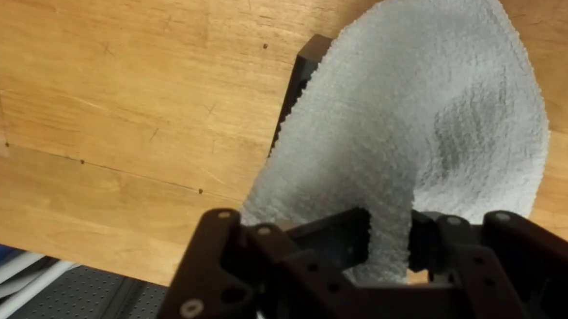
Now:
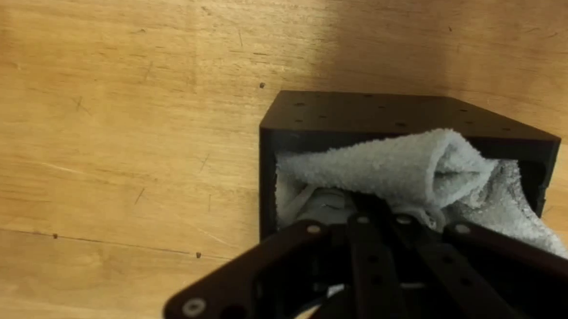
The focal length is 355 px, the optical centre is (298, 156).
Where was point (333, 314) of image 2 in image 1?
on the gripper
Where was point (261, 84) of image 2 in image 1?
[264, 45]
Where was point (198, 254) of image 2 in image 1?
[200, 190]
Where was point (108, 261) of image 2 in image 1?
[125, 188]
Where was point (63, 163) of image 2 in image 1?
[91, 100]
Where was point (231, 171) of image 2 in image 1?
[233, 120]
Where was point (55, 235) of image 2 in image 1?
[82, 161]
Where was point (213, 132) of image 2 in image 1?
[220, 85]
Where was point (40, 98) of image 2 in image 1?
[74, 40]
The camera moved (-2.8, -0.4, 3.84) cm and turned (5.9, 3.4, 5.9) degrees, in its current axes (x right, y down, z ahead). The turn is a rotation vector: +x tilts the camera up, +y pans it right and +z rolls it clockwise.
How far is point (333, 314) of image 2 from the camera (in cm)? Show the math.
In image 1: it moves with the camera, so can't triangulate
Estimated depth ~ 8.6 cm
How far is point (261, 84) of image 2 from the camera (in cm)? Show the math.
In image 1: (264, 45)
Lens distortion: small
Without the rotation = (264, 45) rotated by (-5.9, -3.4, -5.9) degrees = (235, 88)
Disparity in x = 235 - 261 = -26 px
Pixels from centre = 235 - 298 = -63 px
Depth = (focal length * move right - pixels from centre * move ahead) / disparity = (355 * (-2.8) - (-63) * 3.84) / (-26) = (-994 - (-241.92)) / (-26) = -752.08 / (-26) = 28.9 cm
